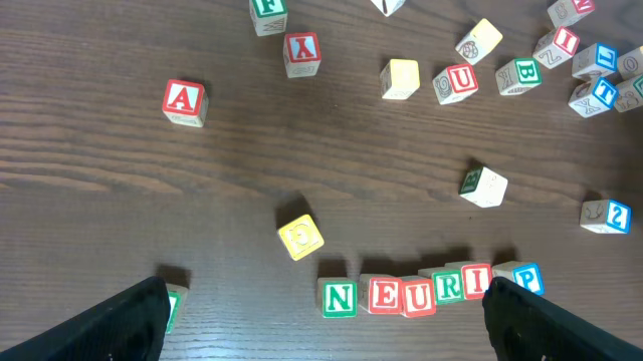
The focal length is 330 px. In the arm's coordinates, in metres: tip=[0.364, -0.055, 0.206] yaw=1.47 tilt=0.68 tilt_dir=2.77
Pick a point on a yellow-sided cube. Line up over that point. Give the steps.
Yellow-sided cube: pixel (299, 235)
Going straight down, the gripper lands at: (273, 261)
Offset right in the picture ≈ 0.020 m
Offset up in the picture ≈ 0.023 m
Picture right, in the arm's axes = (cos(yaw), sin(yaw)) = (cos(1.47), sin(1.47)) = (0.101, 0.995)
Picture up, in the arm's axes = (-sin(yaw), cos(yaw)) = (-0.995, 0.101)
Move = offset right × picture right + offset up × picture up = 0.020 × (0.101, 0.995) + 0.023 × (-0.995, 0.101) = (-0.021, 0.022) m
New position = tip + move = (0.364, -0.055) + (-0.021, 0.022) = (0.343, -0.033) m
Distance to move = √((-0.021)² + 0.022²) = 0.030 m
Lined up before moving (within 0.02 m)? 0.030 ≥ 0.02, so no
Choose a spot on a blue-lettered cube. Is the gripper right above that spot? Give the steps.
Blue-lettered cube: pixel (606, 216)
Going straight down, the gripper lands at: (273, 261)
Offset right in the picture ≈ 0.347 m
Offset up in the picture ≈ 0.047 m
Picture right, in the arm's axes = (cos(yaw), sin(yaw)) = (cos(1.47), sin(1.47)) = (0.101, 0.995)
Picture up, in the arm's axes = (-sin(yaw), cos(yaw)) = (-0.995, 0.101)
Move = offset right × picture right + offset up × picture up = 0.347 × (0.101, 0.995) + 0.047 × (-0.995, 0.101) = (-0.012, 0.350) m
New position = tip + move = (0.364, -0.055) + (-0.012, 0.350) = (0.352, 0.295) m
Distance to move = √((-0.012)² + 0.350²) = 0.350 m
Lined up (within 0.02 m)? 0.350 ≥ 0.02, so no
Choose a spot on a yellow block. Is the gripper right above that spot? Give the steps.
Yellow block: pixel (485, 33)
Going straight down, the gripper lands at: (273, 261)
Offset right in the picture ≈ 0.214 m
Offset up in the picture ≈ 0.239 m
Picture right, in the arm's axes = (cos(yaw), sin(yaw)) = (cos(1.47), sin(1.47)) = (0.101, 0.995)
Picture up, in the arm's axes = (-sin(yaw), cos(yaw)) = (-0.995, 0.101)
Move = offset right × picture right + offset up × picture up = 0.214 × (0.101, 0.995) + 0.239 × (-0.995, 0.101) = (-0.216, 0.237) m
New position = tip + move = (0.364, -0.055) + (-0.216, 0.237) = (0.148, 0.182) m
Distance to move = √((-0.216)² + 0.237²) = 0.321 m
Lined up (within 0.02 m)? 0.321 ≥ 0.02, so no
